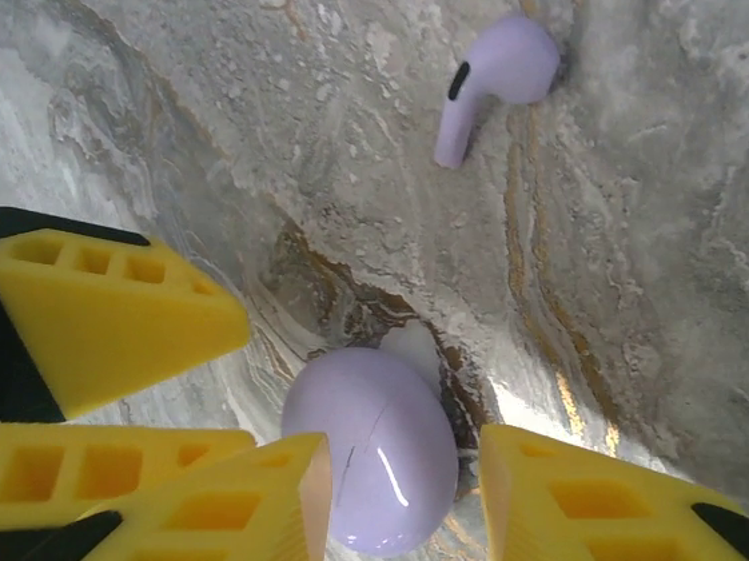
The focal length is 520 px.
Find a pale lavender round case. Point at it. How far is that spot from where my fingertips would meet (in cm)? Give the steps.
Where the fingertips would meet: pixel (404, 451), depth ≈ 9.3 cm
Pale lavender round case: pixel (383, 420), depth ≈ 11.2 cm
Ahead = object depth − fingertip depth = 11.2 − 9.3 = 1.9 cm
Right of the fingertips ≈ -0.4 cm
Down from the fingertips ≈ 0.0 cm
Distance = √(ahead² + right² + down²) = √(1.9² + (-0.4)² + 0.0²) = 1.9 cm
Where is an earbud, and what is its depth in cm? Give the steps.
Position in the image: (510, 63)
Opposite edges: (440, 122), (548, 36)
Size in the image = √((548 − 440)² + (122 − 36)²) = 138 px
Real size ≈ 2.5 cm
Depth = focal length × real size / size in the image = 520 × 2.5 / 138 = 9.4 cm
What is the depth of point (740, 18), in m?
0.081
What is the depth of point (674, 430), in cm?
9.4
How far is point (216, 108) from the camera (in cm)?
16.5
